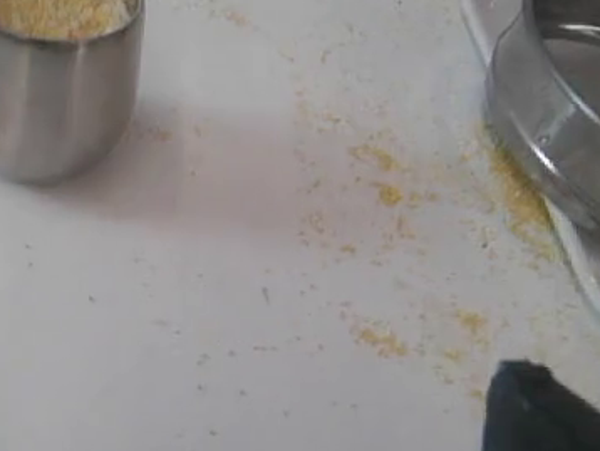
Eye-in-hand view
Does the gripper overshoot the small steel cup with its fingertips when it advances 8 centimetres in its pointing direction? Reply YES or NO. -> NO
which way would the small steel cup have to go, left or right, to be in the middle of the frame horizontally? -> Right
